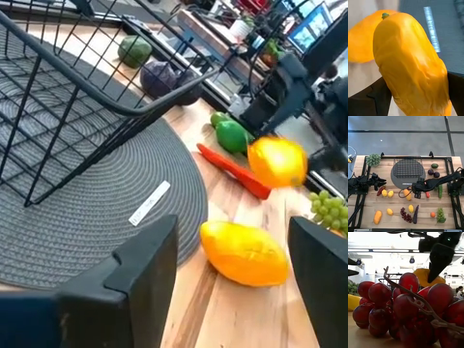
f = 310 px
please estimate depth for pixel (311,56)
Answer in inches.
Answer:
25.4
i need the depth for pixel (229,235)
Answer in inches.
Answer:
11.9
Is pixel (154,180) further back in the scene than pixel (47,245)?
Answer:
Yes.
In this photo, does pixel (64,202) lie less than 19 inches from the point the shot was taken from?
Answer:
Yes.
How far apart are pixel (52,237) and pixel (47,245) in real space, point to point? Answer in inches.
Answer:
0.3
Which is closer: pixel (52,237), pixel (110,161)?
Answer:
pixel (52,237)
Not the pixel distance, the real one: how far is pixel (110,161) from pixel (229,235)? Answer in inches.
Answer:
5.7
